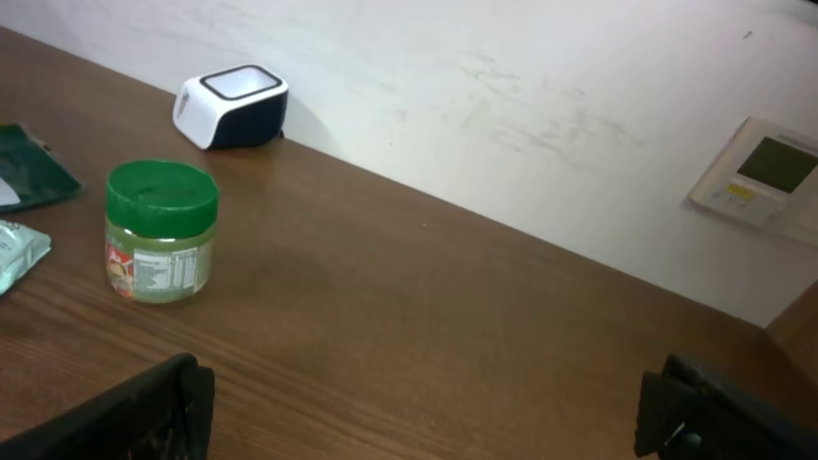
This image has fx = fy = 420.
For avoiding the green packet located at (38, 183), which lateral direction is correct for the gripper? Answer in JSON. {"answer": "right"}
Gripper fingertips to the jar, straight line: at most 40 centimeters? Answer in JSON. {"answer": true}
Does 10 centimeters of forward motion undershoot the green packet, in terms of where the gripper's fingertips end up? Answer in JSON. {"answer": true}
